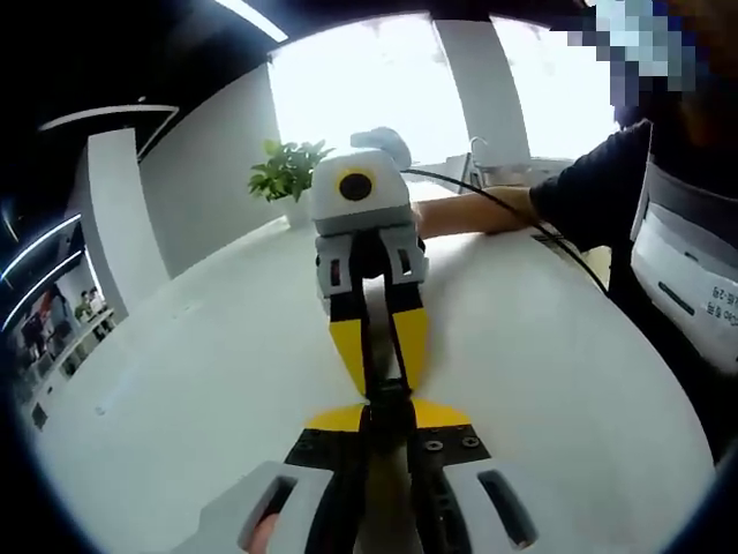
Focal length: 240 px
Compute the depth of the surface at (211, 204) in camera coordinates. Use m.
around 2.060 meters
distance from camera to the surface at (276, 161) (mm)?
around 746 millimeters
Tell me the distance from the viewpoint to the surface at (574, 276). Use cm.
around 20.5 centimeters
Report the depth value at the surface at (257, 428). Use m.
around 0.135 meters
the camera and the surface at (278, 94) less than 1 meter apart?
no
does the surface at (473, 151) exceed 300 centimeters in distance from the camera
no
